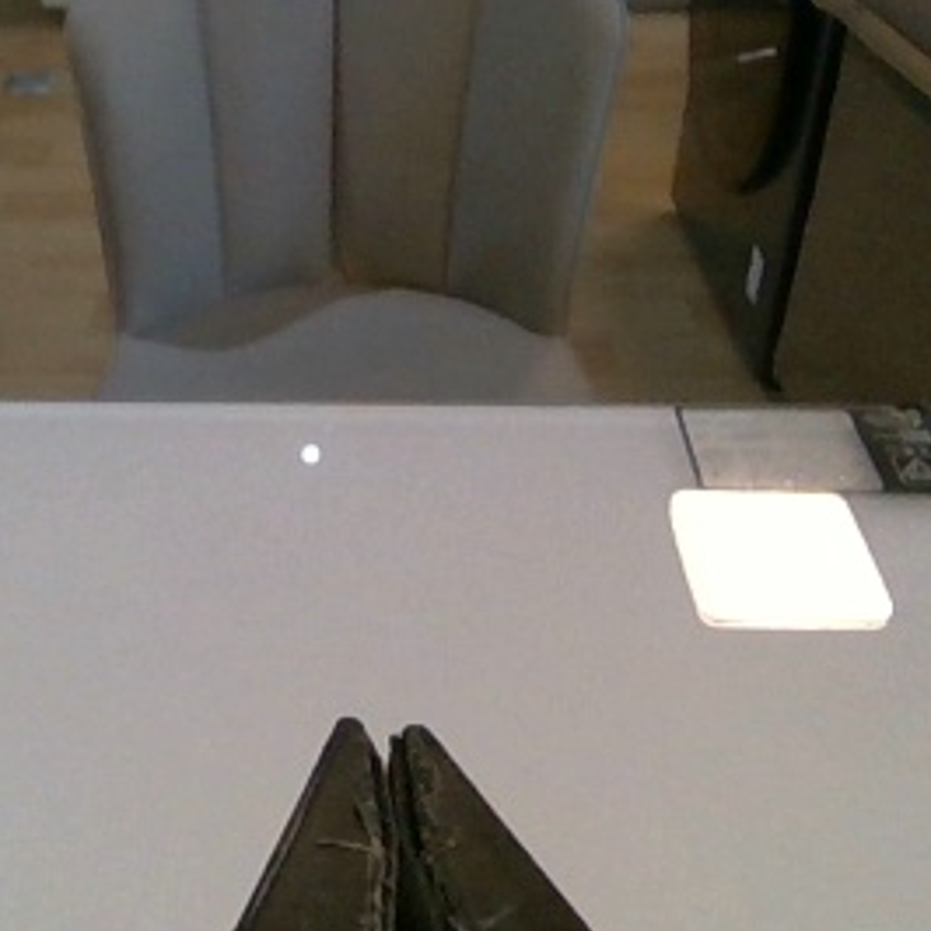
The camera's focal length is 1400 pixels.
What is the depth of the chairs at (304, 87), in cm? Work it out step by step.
True size ≈ 43.5 cm
Endpoints: (78, 87), (614, 87)
Size in the image = 614 - 78 = 536 px
Distance from the camera = focal length · true size / size in the image = 1400 · 43.5 / 536 = 113.6 cm
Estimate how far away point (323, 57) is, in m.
1.22
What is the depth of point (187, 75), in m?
1.19
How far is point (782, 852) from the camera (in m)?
0.53
